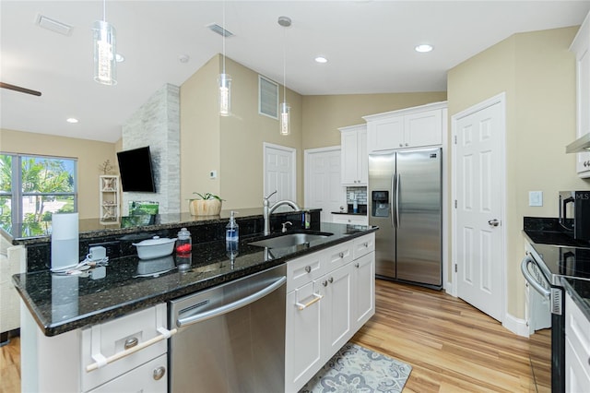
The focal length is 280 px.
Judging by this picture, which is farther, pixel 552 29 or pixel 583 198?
pixel 552 29

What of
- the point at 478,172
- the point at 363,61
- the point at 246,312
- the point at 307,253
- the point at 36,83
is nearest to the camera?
the point at 246,312

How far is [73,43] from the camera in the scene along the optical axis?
11.7 feet

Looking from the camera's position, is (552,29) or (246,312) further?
(552,29)

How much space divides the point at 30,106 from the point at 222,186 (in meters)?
3.95

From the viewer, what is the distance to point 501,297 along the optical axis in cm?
264

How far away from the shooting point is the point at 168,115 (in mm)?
4492

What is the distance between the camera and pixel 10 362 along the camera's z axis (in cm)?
203

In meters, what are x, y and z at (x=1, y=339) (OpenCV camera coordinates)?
(-2.39, 1.16, 2.29)

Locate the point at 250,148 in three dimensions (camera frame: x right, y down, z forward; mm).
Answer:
(-684, -727, 4293)

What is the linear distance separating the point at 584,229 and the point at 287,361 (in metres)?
2.18

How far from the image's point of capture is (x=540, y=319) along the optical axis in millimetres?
1441

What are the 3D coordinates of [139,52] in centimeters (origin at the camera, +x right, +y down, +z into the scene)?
(-212, -197, 384)

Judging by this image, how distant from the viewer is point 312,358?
1.72m

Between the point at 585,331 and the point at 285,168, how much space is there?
435 cm

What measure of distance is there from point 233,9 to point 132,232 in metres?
2.44

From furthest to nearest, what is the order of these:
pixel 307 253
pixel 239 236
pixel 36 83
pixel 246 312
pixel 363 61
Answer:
pixel 36 83 → pixel 363 61 → pixel 239 236 → pixel 307 253 → pixel 246 312

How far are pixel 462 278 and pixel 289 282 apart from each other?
2589 millimetres

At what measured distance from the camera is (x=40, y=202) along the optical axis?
5891mm

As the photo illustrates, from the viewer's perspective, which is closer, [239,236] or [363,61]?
[239,236]

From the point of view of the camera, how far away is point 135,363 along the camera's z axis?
90 centimetres

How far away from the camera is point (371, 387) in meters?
1.81

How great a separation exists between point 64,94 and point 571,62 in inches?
256
